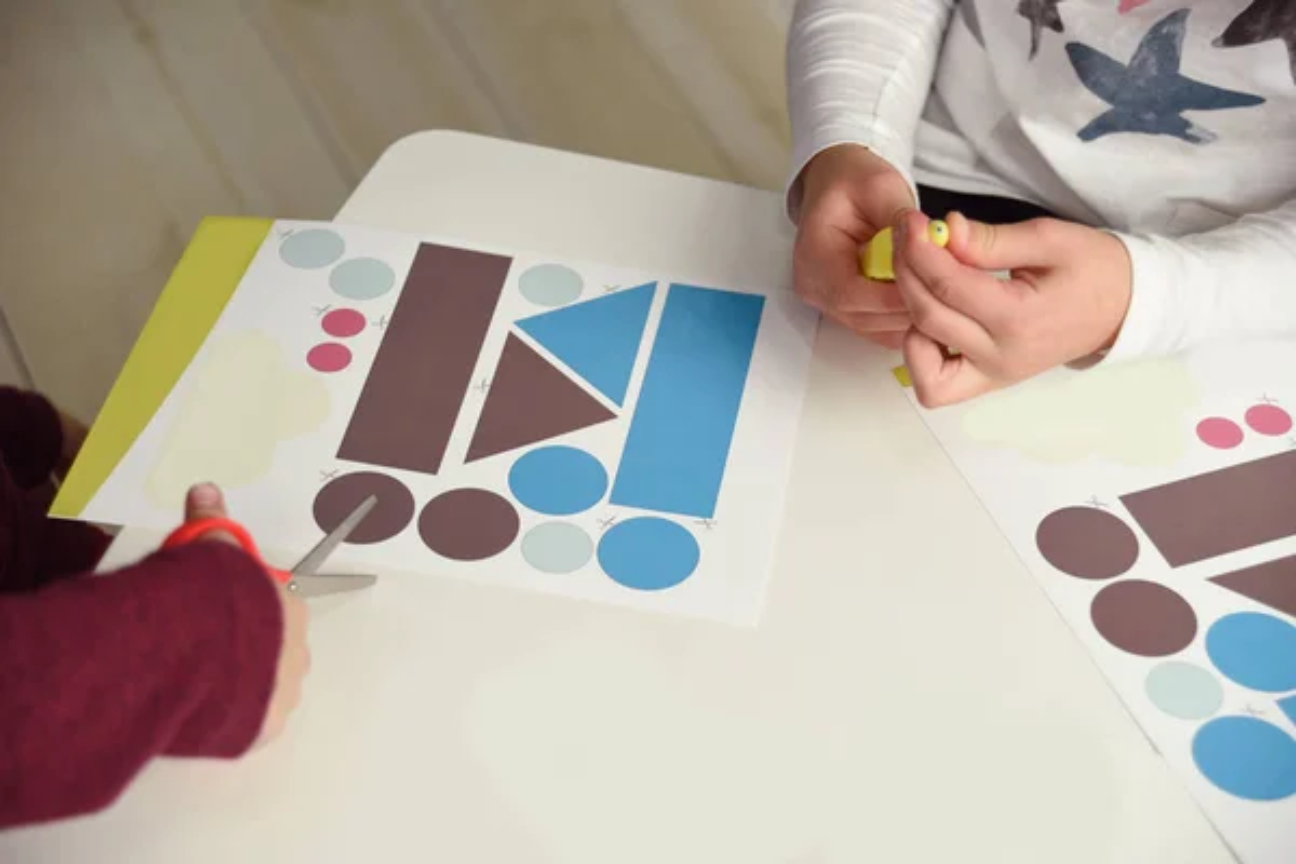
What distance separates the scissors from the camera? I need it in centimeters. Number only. 83.1
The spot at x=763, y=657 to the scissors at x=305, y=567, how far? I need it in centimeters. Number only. 20.1
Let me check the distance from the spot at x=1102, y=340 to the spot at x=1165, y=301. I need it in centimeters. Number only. 3.4
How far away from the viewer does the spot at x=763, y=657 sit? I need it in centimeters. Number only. 81.4
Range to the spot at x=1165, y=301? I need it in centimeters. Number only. 89.9
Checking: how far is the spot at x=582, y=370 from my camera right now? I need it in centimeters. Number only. 91.7
